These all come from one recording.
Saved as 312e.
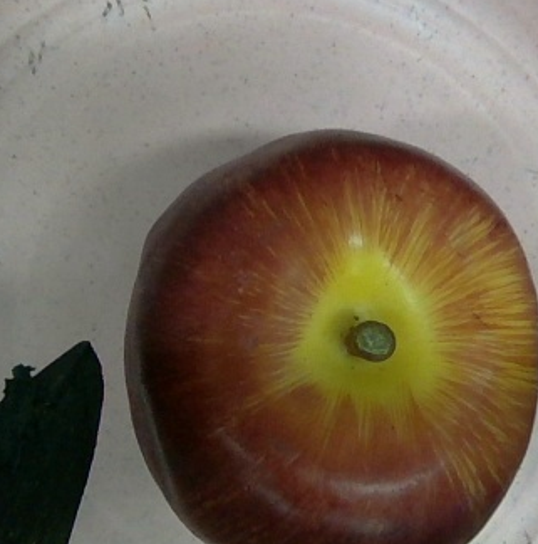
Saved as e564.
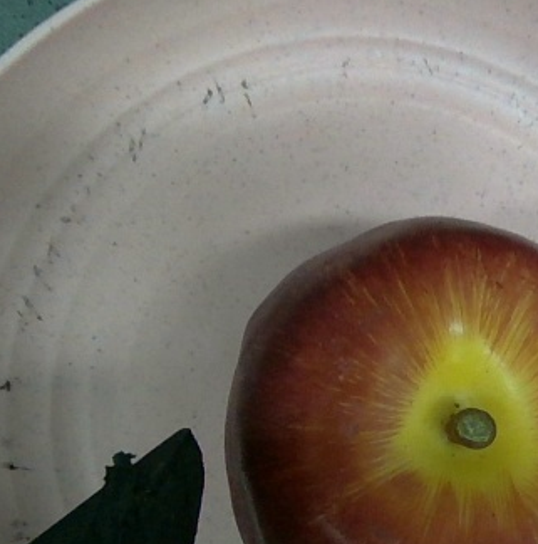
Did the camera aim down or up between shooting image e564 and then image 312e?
down
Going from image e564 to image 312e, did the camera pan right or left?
right
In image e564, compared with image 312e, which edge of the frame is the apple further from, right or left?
left
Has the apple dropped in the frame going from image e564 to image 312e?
no
